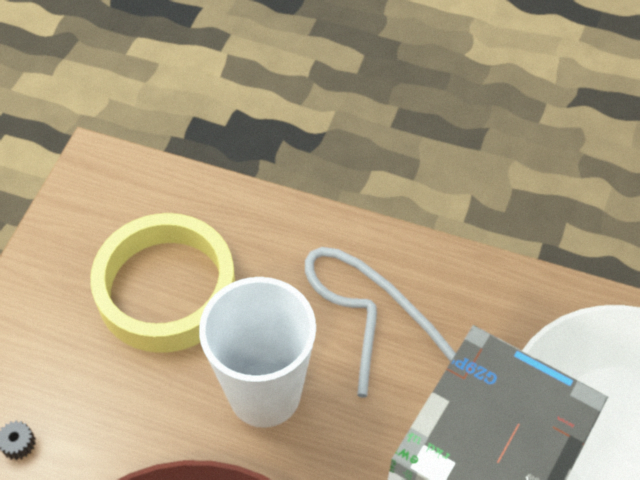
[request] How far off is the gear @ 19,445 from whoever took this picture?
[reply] It's about 627 mm away.
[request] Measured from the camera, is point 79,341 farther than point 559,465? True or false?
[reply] true
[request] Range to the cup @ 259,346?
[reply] Roughly 650 mm from the viewpoint.
